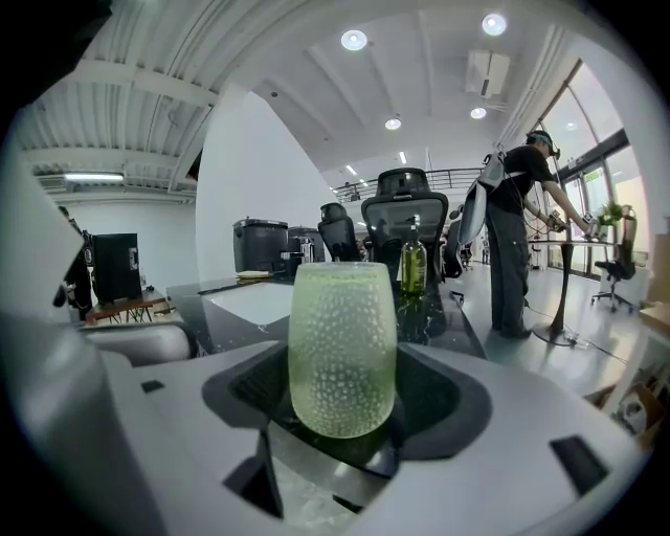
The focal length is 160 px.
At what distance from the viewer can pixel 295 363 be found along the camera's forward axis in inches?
3.19

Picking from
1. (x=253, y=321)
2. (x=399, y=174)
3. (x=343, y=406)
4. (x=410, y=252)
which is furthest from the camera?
(x=399, y=174)

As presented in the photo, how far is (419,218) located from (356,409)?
0.98 metres

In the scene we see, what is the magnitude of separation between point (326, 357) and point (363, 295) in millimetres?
38

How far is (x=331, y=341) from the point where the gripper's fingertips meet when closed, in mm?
33

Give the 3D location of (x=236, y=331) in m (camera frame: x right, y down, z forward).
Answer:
(-0.143, 0.091, 0.190)

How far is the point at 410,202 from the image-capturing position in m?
0.82

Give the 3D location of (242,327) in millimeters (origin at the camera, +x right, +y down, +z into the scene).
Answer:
(-142, 90, 205)

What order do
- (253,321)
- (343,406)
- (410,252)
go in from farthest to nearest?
(410,252)
(253,321)
(343,406)

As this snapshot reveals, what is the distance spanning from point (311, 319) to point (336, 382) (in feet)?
0.12

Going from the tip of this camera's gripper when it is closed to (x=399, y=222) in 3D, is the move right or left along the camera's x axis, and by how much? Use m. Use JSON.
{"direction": "right", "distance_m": 0.378}

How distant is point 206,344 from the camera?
0.14 meters

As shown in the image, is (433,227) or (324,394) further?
(433,227)

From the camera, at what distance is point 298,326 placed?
83 mm

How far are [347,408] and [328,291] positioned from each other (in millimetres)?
69

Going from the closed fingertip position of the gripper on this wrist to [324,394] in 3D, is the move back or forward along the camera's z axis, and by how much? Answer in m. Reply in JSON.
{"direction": "back", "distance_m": 0.032}

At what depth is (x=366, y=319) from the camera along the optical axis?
78mm

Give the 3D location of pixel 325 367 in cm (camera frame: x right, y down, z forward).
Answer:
(-0.7, 5.4, 7.6)

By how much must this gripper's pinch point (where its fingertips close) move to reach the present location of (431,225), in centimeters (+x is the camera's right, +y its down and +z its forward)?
(56.2, -29.5, 74.2)

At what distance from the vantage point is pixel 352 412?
0.235ft

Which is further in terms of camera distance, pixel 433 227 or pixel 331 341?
pixel 433 227

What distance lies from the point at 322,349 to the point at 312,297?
2.8 centimetres

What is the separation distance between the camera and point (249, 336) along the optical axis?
179mm

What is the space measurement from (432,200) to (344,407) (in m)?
0.98

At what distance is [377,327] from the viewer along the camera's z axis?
79 mm

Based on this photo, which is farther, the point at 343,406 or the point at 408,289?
the point at 408,289

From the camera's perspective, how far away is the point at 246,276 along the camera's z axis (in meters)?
0.72
